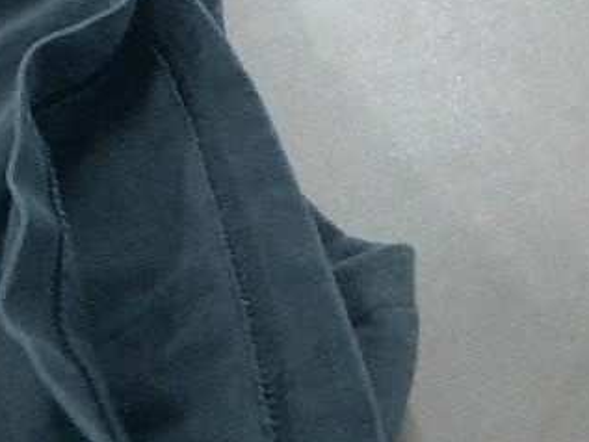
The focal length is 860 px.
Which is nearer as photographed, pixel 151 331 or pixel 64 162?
pixel 151 331

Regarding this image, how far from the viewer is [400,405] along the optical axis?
0.704ft

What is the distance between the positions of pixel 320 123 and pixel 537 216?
2.60 inches

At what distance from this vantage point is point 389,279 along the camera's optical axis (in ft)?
0.748

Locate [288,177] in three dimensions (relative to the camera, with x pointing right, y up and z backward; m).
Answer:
(-0.002, 0.012, -0.235)

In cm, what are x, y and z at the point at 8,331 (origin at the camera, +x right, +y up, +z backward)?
(-7.5, -2.9, -22.1)

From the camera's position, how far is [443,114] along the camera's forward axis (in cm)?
25.0

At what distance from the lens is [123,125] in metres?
0.256

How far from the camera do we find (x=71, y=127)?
10.03 inches

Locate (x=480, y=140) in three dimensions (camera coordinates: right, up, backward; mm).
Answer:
(51, 23, -245)

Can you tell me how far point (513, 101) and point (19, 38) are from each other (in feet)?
0.508

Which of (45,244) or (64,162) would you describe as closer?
(45,244)

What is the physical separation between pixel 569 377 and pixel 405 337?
0.130 ft

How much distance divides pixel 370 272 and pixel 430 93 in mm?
59

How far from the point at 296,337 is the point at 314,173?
2.04 inches

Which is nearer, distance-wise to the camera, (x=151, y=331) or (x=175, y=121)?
(x=151, y=331)

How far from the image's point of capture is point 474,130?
0.247 m

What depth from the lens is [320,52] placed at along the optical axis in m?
0.264

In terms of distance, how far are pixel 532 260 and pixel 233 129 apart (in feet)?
0.289

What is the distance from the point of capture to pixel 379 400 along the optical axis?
0.215 metres

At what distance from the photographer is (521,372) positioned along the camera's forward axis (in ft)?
0.713
